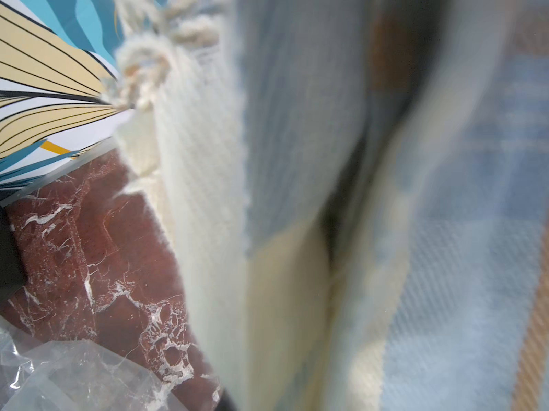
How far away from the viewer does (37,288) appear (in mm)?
356

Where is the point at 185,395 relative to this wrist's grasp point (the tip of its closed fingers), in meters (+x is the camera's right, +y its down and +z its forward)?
(-0.100, 0.154, 0.169)

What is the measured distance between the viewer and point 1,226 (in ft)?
1.20

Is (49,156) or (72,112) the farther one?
(49,156)

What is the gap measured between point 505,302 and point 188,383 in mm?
303

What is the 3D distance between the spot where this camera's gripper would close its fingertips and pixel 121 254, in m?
0.28

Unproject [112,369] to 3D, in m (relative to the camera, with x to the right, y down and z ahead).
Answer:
(-0.215, 0.202, 0.303)

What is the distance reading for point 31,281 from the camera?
1.181 ft

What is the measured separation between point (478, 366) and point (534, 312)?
2.2cm

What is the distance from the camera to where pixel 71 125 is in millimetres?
282

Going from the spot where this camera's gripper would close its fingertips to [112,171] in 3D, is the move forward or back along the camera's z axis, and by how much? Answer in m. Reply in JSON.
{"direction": "forward", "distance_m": 0.205}

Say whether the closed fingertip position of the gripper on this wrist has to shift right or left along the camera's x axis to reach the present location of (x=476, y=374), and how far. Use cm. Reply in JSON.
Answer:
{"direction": "right", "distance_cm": 6.5}

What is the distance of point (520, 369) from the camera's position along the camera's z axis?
0.230ft

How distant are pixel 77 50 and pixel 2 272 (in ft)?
1.17

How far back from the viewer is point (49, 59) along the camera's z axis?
0.642 feet

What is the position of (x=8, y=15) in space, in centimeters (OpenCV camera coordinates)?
(-18.9, -12.6, 15.7)

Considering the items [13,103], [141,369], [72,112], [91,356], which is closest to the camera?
[13,103]

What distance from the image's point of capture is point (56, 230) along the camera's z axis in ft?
1.11

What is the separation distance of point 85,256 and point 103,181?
0.10m

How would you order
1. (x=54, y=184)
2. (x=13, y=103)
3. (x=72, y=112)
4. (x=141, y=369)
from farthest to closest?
(x=54, y=184)
(x=141, y=369)
(x=72, y=112)
(x=13, y=103)

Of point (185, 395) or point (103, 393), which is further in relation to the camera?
point (103, 393)

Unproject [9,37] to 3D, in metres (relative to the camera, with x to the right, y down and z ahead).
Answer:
(-0.204, -0.121, 0.170)

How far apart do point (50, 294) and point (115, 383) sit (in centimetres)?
16.8

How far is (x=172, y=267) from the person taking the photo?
0.27 m

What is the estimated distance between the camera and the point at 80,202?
321 mm

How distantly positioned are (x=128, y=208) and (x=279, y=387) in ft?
0.98
